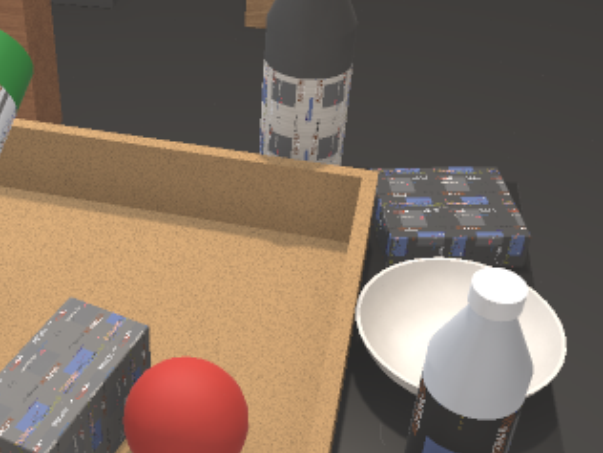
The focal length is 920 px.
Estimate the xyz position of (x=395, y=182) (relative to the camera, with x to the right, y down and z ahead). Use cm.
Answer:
(8.6, -4.1, 85.7)

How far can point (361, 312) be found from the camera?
712 millimetres

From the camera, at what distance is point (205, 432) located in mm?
568

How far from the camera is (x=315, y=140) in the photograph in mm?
802

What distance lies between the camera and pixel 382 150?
2.527 m

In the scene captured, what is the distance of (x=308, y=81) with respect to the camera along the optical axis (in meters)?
0.764

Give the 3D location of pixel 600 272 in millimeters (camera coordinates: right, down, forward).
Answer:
(677, 104, 2182)

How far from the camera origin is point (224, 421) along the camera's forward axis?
0.575m

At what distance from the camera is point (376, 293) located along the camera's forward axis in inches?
29.14

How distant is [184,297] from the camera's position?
0.759 meters

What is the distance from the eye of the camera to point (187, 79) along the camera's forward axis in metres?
2.768
